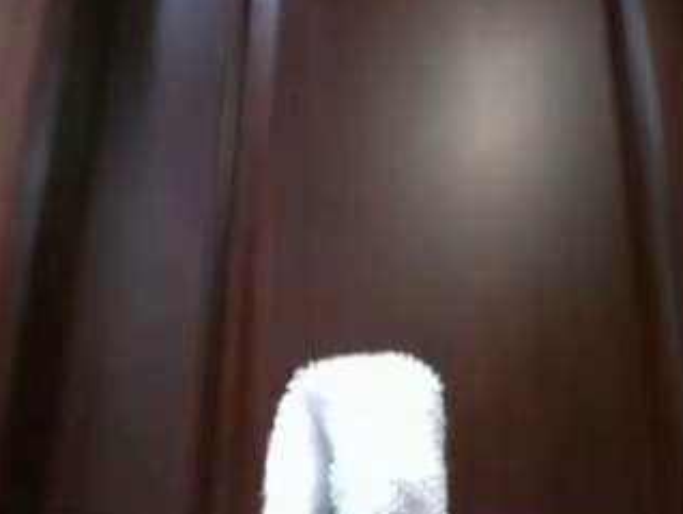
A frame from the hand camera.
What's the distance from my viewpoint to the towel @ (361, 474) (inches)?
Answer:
Estimated at 7.4 inches.
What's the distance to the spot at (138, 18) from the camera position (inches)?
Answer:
I'd estimate 26.2 inches.
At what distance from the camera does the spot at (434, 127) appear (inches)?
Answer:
26.8 inches or so.
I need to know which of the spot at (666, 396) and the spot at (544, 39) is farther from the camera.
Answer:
The spot at (544, 39) lies farther out.
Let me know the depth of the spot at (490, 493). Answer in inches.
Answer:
Depth: 22.6 inches.
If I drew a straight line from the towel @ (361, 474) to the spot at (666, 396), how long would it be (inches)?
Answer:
The distance is about 20.1 inches.
